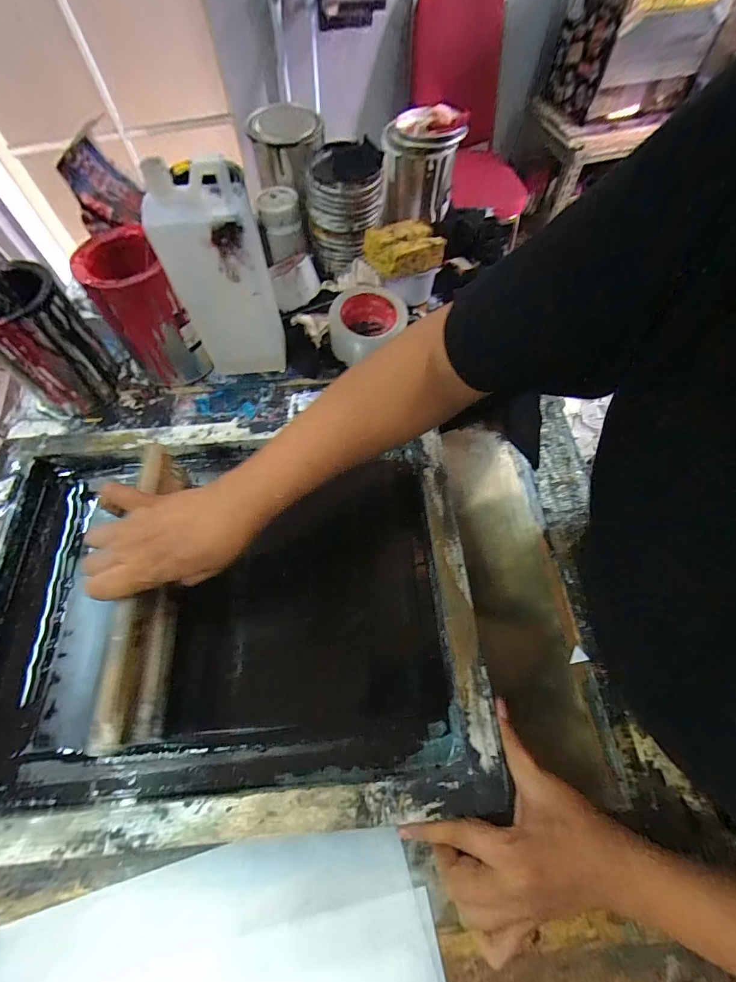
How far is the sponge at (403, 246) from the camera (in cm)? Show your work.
Opposite edges: (363, 257), (445, 241)
Real size ≈ 11.6 cm
Size in the image = √((445 - 363)² + (257 - 241)²) = 84 px
Focal length ≈ 380 px
Depth = focal length · real size / size in the image = 380 · 11.6 / 84 = 52.5 cm
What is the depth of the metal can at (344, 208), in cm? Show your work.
Opposite edges: (341, 141), (335, 279)
Real size ≈ 20.0 cm
Size in the image = √((341 - 335)² + (279 - 141)²) = 138 px
Depth = focal length · real size / size in the image = 380 · 20.0 / 138 = 55.1 cm
